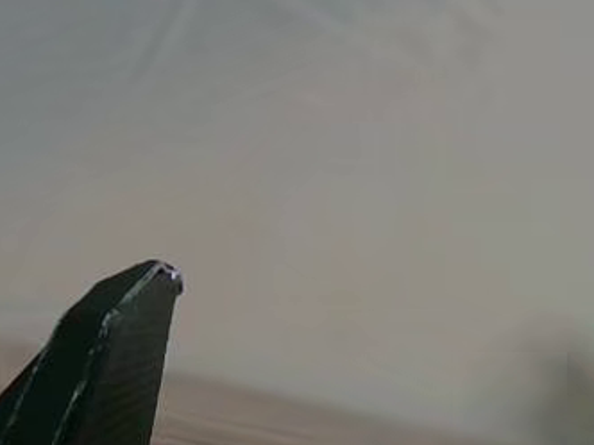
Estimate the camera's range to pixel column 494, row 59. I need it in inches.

20.2 in

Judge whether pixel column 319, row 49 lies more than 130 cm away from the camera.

no

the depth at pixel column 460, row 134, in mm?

464 mm

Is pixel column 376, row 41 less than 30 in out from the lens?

yes

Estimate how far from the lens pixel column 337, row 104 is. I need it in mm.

488 mm

